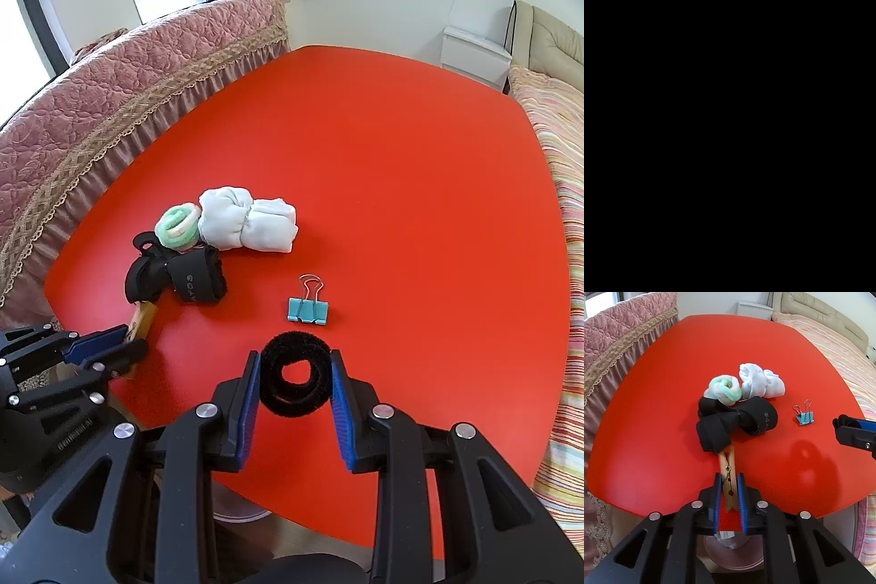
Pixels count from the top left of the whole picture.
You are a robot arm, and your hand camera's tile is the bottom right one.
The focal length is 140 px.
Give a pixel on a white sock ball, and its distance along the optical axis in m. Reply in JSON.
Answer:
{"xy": [761, 384], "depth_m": 0.144}

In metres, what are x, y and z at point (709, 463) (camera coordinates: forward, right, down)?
(0.135, -0.020, 0.025)

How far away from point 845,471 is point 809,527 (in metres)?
0.150

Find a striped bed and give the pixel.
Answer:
(862,382)

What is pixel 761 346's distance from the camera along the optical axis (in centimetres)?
27.1

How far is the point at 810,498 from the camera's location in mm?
124

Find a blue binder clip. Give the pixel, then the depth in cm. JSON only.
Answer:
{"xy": [805, 417], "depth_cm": 16.2}

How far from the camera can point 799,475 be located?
0.446ft

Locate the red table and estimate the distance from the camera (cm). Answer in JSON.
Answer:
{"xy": [660, 431], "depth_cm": 14.7}

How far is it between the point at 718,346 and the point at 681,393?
0.163 m

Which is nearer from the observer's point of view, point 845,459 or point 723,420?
point 723,420

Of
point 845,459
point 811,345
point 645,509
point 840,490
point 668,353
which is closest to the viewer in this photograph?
point 645,509

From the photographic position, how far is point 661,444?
0.139m

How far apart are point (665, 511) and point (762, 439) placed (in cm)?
12.8

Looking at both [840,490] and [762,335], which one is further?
[762,335]

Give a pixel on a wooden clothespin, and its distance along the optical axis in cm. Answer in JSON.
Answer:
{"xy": [728, 471], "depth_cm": 12.0}

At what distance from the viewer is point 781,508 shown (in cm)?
11.8

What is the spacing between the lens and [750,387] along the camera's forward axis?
0.139 metres

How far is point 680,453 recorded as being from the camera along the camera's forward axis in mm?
137

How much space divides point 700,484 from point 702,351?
0.250 meters

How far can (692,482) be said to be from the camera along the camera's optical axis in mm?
124

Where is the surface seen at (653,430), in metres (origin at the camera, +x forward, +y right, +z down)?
(0.146, -0.090, -0.009)

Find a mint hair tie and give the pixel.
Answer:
(725, 389)
